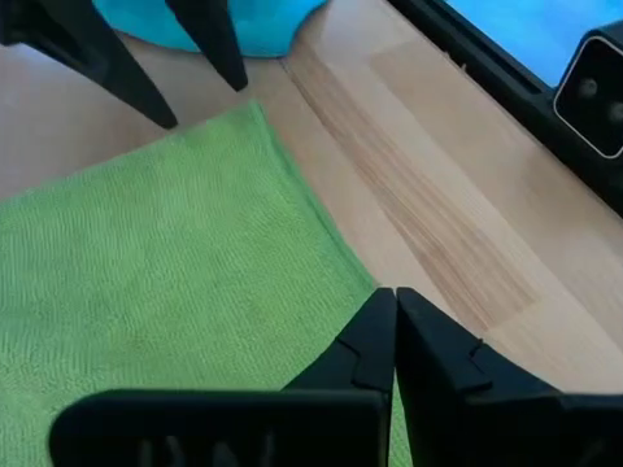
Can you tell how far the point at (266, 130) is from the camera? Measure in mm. 240 millimeters
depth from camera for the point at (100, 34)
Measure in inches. 7.7 inches
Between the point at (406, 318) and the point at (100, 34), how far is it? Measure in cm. 19.0 centimeters
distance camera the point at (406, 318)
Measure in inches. 3.3 inches
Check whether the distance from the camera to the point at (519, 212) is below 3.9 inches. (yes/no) No
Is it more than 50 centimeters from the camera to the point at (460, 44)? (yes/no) No
